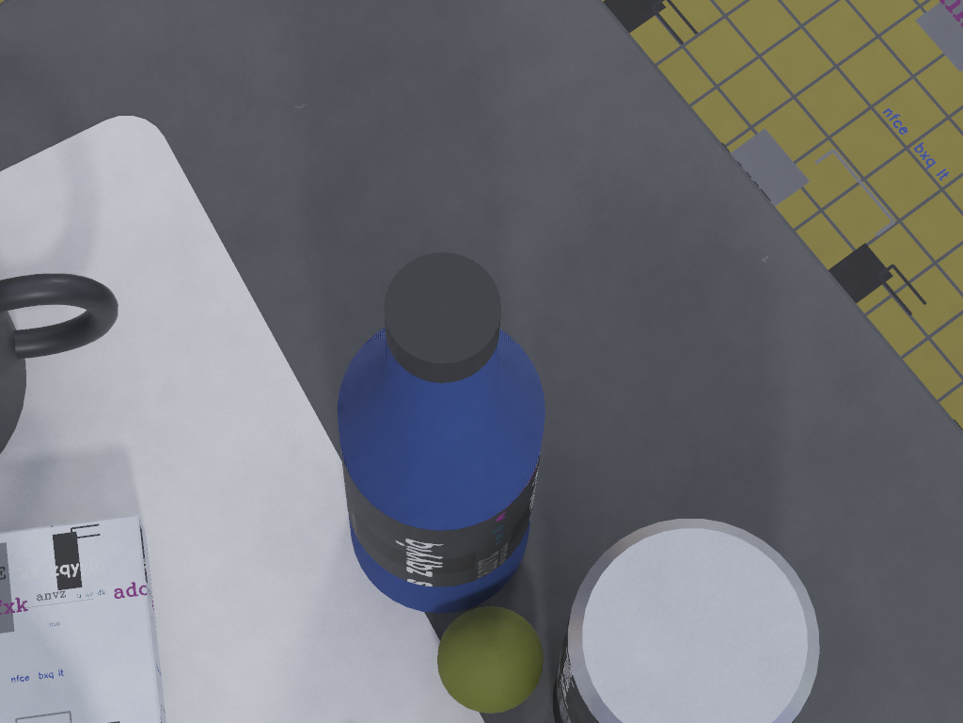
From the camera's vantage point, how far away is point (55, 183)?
3.139ft

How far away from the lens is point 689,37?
1.957 m

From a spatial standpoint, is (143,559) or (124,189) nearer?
(143,559)

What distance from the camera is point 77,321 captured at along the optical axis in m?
0.908

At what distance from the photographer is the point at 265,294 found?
3.107 ft

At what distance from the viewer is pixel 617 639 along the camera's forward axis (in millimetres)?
801

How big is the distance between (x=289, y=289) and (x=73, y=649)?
0.149m

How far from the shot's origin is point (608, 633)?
0.802 meters

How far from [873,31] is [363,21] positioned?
104.0 centimetres

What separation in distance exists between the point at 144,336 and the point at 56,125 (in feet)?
0.278

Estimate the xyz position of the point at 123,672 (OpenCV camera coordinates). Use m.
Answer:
(-0.115, 0.100, 0.880)

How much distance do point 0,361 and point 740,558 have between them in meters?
0.249

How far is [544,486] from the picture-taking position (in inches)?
36.55

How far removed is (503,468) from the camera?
0.776 m

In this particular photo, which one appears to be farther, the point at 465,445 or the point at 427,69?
the point at 427,69

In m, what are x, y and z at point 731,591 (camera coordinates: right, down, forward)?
(0.073, 0.067, 0.806)

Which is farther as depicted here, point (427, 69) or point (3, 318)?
point (427, 69)

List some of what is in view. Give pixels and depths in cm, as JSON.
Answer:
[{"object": "bottle", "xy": [440, 440], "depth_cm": 75.4}]
